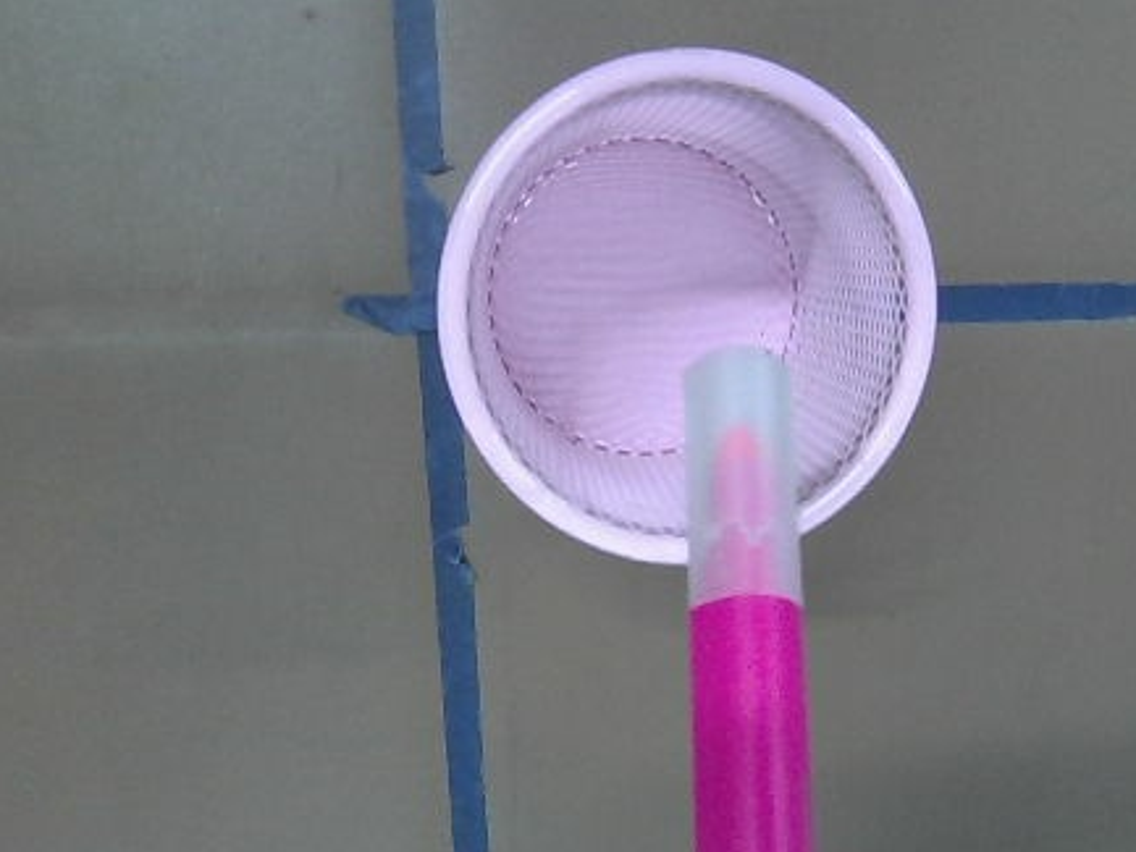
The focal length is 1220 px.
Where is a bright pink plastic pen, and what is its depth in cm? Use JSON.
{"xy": [751, 772], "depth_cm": 15.2}
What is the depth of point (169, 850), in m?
0.332
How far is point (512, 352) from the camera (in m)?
0.306
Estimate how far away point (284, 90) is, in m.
0.291
